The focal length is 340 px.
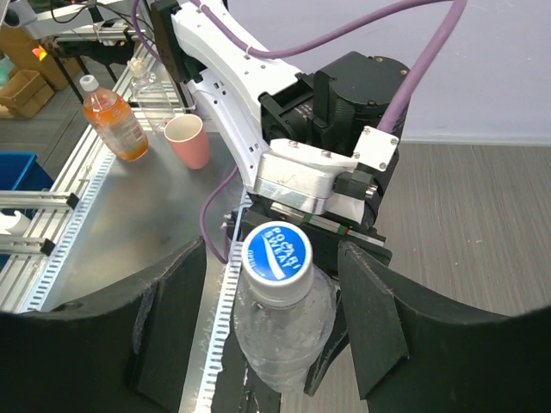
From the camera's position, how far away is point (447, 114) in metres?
0.76

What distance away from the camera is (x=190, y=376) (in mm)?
539

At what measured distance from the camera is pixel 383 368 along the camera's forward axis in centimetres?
8.5

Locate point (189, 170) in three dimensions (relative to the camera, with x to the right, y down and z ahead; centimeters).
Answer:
(-20.0, -8.1, 77.5)

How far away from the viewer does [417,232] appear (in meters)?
0.64

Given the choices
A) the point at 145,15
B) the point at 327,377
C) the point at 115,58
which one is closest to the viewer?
the point at 327,377

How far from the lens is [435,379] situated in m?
0.06

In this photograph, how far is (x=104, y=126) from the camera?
0.71 meters

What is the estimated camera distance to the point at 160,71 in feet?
2.66

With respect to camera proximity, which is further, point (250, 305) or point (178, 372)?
point (250, 305)

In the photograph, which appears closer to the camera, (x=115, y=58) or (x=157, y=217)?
(x=157, y=217)

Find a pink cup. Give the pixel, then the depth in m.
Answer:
(188, 140), 0.685 m

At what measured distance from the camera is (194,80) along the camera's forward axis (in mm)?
462

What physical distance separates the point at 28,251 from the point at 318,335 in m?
0.73

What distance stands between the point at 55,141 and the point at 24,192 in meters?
1.54

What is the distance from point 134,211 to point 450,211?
2.135 feet

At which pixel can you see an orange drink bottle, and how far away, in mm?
(116, 120), 707 mm

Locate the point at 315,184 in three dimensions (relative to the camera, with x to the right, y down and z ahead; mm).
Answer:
(19, -11, 169)

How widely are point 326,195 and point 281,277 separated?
5.7 centimetres
